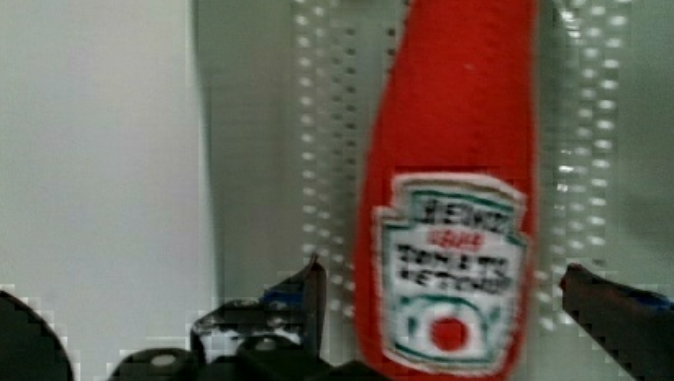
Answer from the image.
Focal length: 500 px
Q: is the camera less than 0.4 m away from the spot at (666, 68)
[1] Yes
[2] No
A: 1
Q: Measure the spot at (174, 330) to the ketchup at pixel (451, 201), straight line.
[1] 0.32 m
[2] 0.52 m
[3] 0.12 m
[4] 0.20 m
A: 3
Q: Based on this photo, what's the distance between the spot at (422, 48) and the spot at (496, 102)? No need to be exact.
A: 0.03 m
